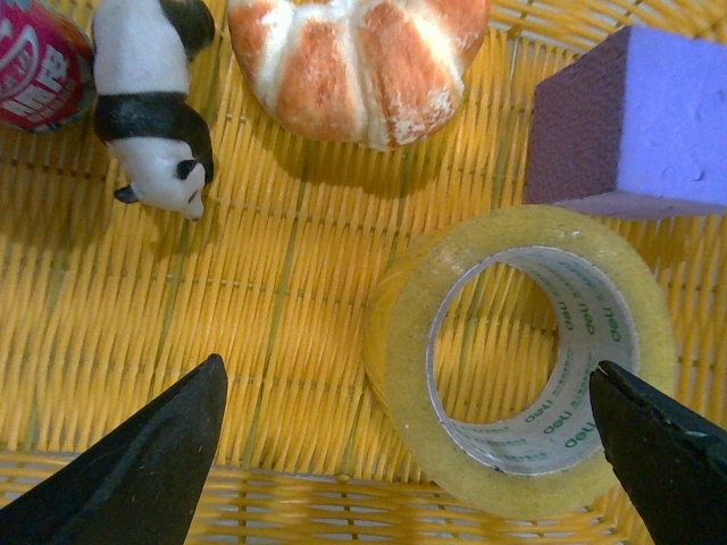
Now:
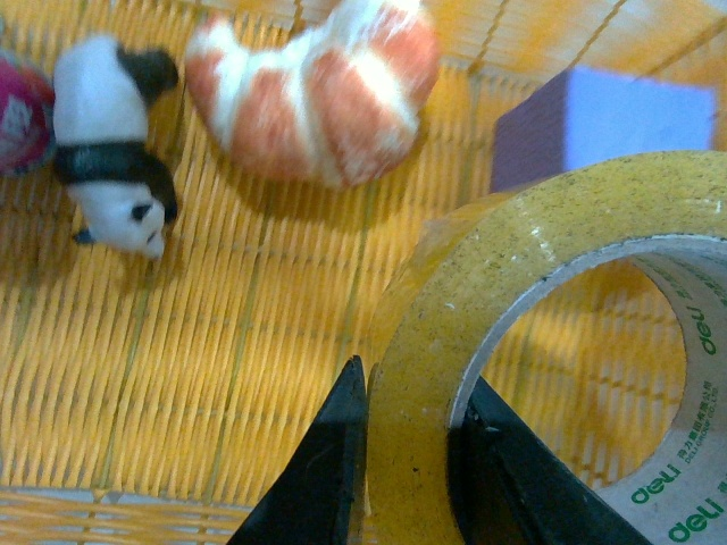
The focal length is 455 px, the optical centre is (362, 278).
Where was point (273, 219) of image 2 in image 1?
[310, 183]
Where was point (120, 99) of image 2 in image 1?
[164, 48]
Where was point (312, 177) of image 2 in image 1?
[359, 138]
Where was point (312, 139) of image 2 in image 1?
[363, 96]
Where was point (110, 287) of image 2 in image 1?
[144, 251]
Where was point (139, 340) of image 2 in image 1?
[174, 305]
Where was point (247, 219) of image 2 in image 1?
[284, 182]
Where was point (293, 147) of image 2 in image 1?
[343, 104]
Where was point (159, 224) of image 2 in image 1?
[200, 183]
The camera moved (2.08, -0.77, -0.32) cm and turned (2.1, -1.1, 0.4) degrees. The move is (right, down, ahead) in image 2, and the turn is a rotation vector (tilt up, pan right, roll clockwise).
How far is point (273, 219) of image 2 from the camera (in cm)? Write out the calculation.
Same point in image 1: (310, 183)
Lens distortion: small
With the camera's turn undone = (310, 183) rotated by (-2.1, 1.1, -0.4) degrees = (319, 201)
Parallax in x = 319 - 273 = 46 px
Pixels from centre = 319 - 362 = -43 px
Depth = (focal length * move right - pixels from centre * move ahead) / parallax = (455 * 2.08 - (-43) * (-0.32)) / 46 = (946.4 - 13.76) / 46 = 932.64 / 46 = 20.3 cm
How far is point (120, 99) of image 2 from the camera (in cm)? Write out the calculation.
Same point in image 1: (164, 48)
Lens distortion: small
With the camera's turn undone = (164, 48) rotated by (-2.1, 1.1, -0.4) degrees = (176, 72)
Parallax in x = 176 - 120 = 56 px
Pixels from centre = 176 - 362 = -186 px
Depth = (focal length * move right - pixels from centre * move ahead) / parallax = (455 * 2.08 - (-186) * (-0.32)) / 56 = (946.4 - 59.52) / 56 = 886.88 / 56 = 15.8 cm
